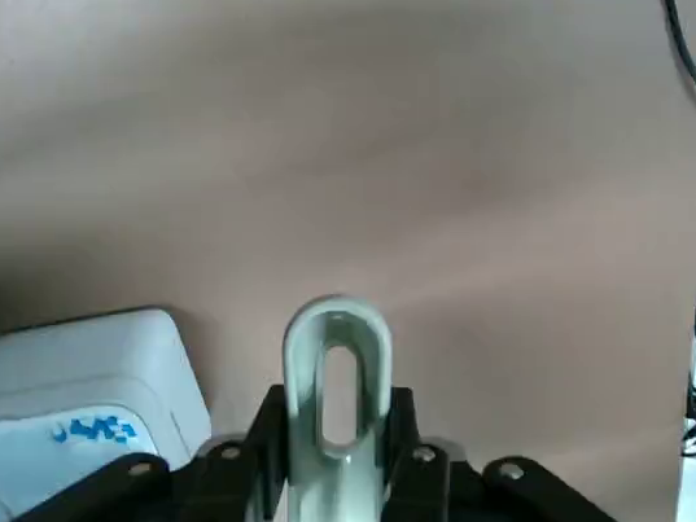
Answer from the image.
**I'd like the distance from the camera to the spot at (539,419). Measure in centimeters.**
The camera is 51.3 cm from the spot at (539,419).

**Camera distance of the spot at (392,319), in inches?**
17.1 in.

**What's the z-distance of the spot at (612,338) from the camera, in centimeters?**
Approximately 47.4 cm.

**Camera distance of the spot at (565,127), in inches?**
About 14.6 in from the camera.

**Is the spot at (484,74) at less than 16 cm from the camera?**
no

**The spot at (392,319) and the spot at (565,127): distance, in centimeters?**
approx 20.8 cm

